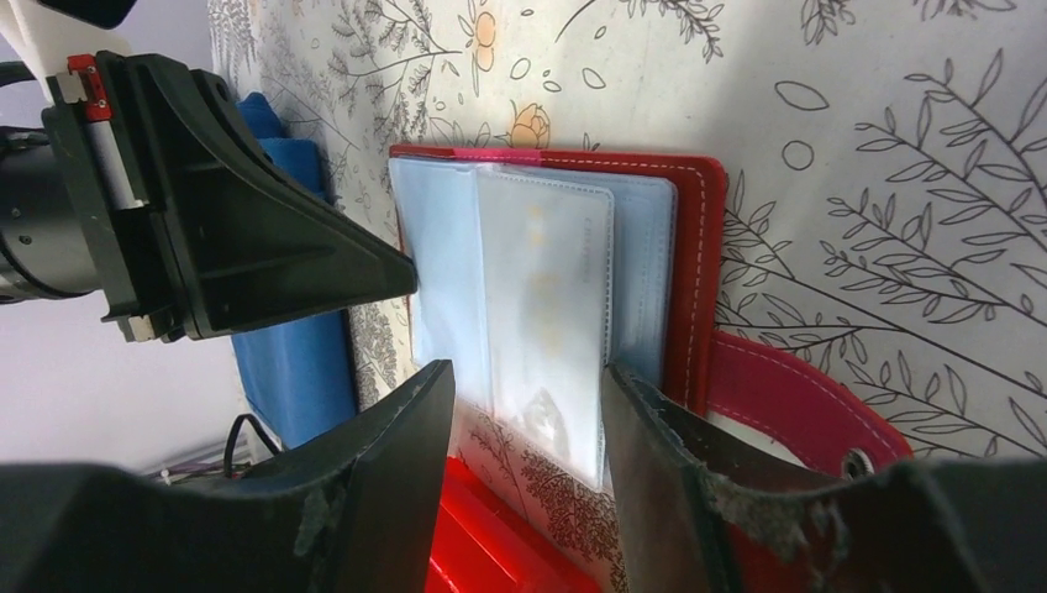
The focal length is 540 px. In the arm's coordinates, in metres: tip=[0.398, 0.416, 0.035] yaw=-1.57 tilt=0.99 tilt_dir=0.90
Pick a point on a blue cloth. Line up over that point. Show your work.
Blue cloth: pixel (293, 355)
Going straight down, the gripper lands at: (570, 351)
Error right in the picture ~ -0.220 m
Error up in the picture ~ -0.070 m
Picture right, in the arm's axes = (cos(yaw), sin(yaw)) = (cos(-1.57), sin(-1.57)) = (0.001, -1.000)
Picture up, in the arm's axes = (-sin(yaw), cos(yaw)) = (1.000, 0.001)
Move = error right * picture right + error up * picture up = -0.220 * (0.001, -1.000) + (-0.070) * (1.000, 0.001) = (-0.070, 0.220) m
New position = tip + move = (0.398, 0.416) + (-0.070, 0.220) = (0.328, 0.636) m
Distance to move = sqrt((-0.070)**2 + 0.220**2) = 0.231 m
Lined up already (within 0.02 m)? 0.231 >= 0.02, so no
